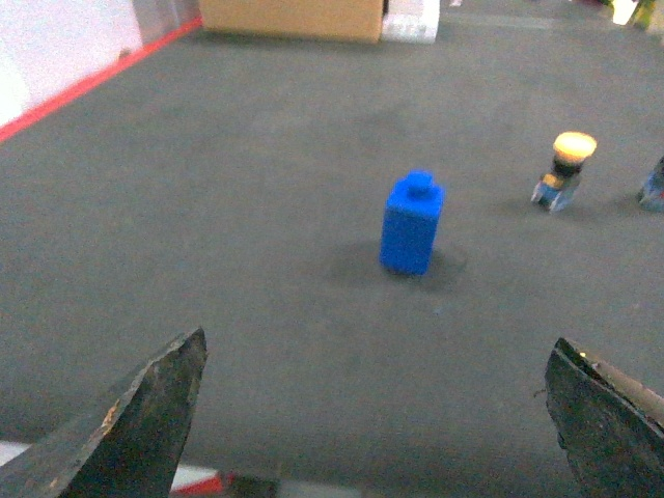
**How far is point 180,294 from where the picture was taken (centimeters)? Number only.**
37.4

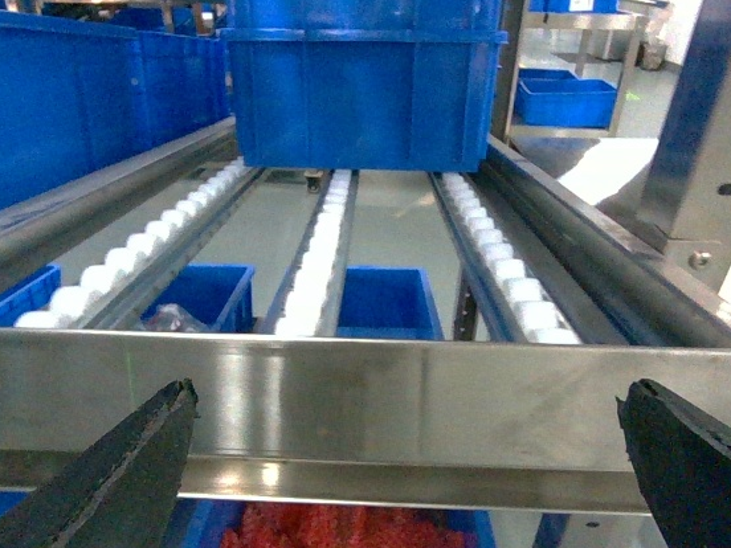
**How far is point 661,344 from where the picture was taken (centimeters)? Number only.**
32.4

